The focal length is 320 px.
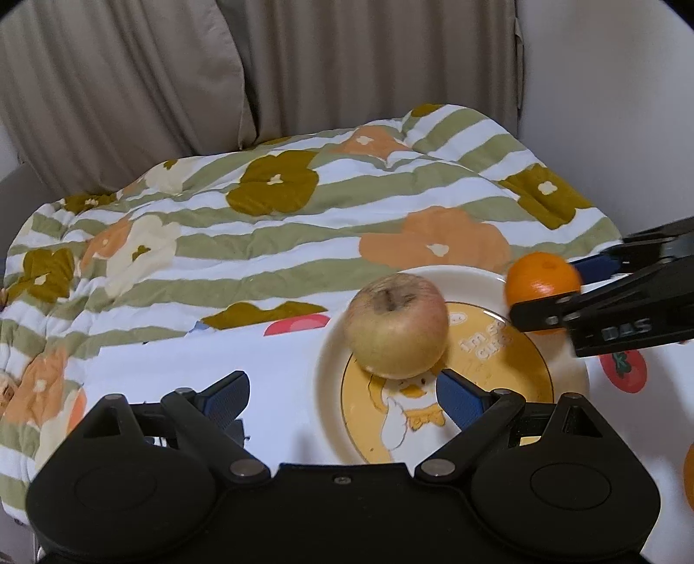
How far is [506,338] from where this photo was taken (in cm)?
23.7

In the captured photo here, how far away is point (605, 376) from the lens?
203 mm

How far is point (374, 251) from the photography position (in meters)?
0.591

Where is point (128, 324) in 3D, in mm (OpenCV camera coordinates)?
(-459, 51, 584)

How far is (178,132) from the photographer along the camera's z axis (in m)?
0.993

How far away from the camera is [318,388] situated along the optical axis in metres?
0.209

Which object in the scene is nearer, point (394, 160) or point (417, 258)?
point (417, 258)

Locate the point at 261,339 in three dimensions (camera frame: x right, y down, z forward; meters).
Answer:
(-0.073, 0.035, 0.287)

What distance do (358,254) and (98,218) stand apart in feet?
3.224

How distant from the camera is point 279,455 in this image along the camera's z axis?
0.690 feet

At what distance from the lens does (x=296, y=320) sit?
1.007ft

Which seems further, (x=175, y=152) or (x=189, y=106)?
(x=175, y=152)

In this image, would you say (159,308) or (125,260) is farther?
(125,260)

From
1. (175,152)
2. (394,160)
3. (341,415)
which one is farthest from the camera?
(175,152)

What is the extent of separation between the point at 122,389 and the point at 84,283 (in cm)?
65.4

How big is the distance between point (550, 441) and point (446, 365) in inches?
6.87

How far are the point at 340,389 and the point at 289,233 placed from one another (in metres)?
0.505

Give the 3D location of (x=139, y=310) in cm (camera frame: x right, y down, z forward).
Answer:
(-44.1, 2.2, 60.2)

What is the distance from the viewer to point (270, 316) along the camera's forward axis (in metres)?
0.545

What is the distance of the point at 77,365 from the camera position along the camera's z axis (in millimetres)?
529

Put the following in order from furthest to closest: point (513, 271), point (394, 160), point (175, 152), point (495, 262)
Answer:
1. point (175, 152)
2. point (394, 160)
3. point (495, 262)
4. point (513, 271)

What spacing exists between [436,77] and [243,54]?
0.703 meters

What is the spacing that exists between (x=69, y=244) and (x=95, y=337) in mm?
468
